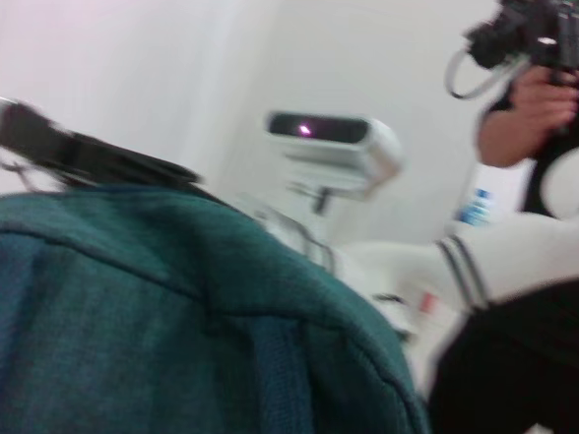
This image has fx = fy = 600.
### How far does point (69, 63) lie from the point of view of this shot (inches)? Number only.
26.9

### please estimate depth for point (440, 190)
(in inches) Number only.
47.0

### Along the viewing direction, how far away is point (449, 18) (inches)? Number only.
46.5

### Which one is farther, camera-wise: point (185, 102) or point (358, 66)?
point (358, 66)

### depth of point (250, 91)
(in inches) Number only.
46.4

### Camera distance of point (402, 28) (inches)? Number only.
46.6

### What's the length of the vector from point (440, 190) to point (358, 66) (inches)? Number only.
11.5

